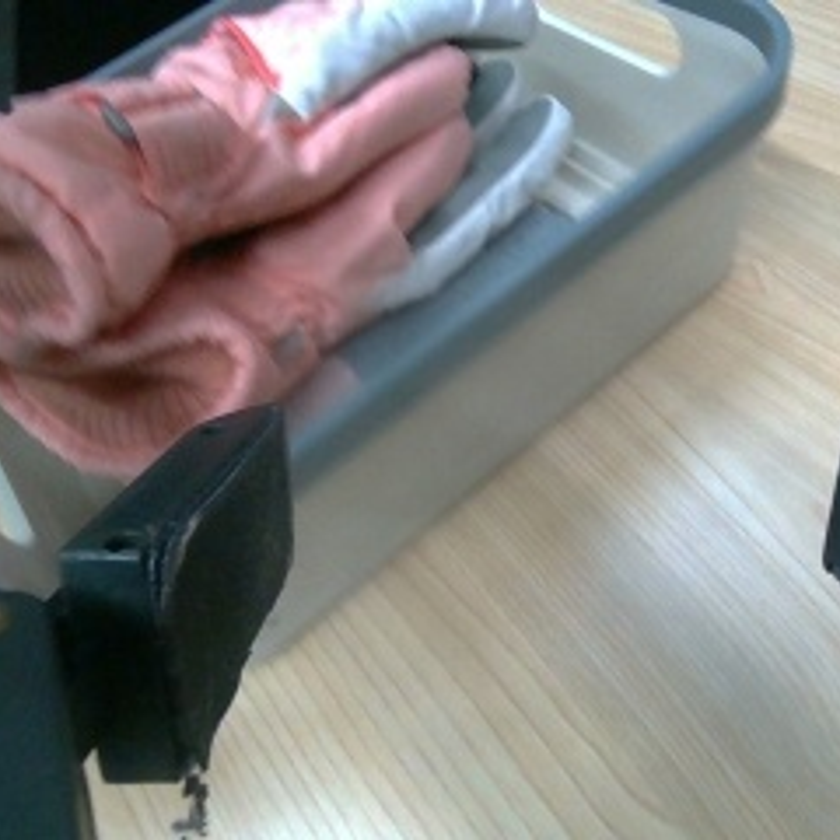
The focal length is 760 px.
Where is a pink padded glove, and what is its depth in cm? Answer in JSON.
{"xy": [267, 295], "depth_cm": 22.5}
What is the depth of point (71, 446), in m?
0.22
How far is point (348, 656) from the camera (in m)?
0.23
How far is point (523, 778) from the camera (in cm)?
20.8
